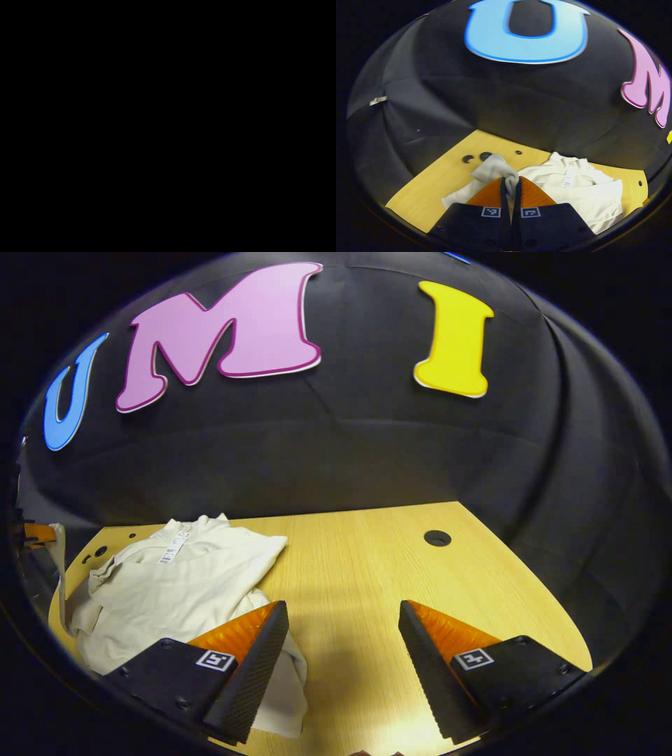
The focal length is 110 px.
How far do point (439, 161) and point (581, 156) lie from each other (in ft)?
1.711

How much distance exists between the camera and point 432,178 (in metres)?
0.260

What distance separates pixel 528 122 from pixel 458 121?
12.44 inches

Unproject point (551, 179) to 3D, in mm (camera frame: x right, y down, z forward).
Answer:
(148, 192, 297)

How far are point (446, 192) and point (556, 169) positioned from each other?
0.365 m

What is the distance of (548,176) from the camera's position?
0.307 metres

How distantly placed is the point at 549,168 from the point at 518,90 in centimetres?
30.3

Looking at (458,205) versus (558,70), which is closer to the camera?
(458,205)

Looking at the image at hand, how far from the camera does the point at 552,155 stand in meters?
0.382

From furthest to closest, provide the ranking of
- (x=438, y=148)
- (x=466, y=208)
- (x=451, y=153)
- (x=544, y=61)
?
(x=438, y=148) > (x=451, y=153) > (x=544, y=61) > (x=466, y=208)

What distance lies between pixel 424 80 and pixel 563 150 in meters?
0.665

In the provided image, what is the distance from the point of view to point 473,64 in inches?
10.36

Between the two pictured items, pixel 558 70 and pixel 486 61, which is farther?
pixel 486 61

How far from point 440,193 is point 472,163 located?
163 mm

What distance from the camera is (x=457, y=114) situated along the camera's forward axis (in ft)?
1.498

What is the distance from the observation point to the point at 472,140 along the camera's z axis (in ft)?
1.510

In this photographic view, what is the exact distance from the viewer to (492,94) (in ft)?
1.029

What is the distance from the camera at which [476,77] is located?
29.0 cm

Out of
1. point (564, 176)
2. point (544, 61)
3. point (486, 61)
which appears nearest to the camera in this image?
point (544, 61)

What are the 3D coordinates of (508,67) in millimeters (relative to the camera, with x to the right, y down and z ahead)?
(7, -162, 238)

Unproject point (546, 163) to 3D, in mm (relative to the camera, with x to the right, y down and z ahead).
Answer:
(152, 155, 359)

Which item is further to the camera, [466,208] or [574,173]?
[574,173]

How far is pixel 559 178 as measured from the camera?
0.983 feet
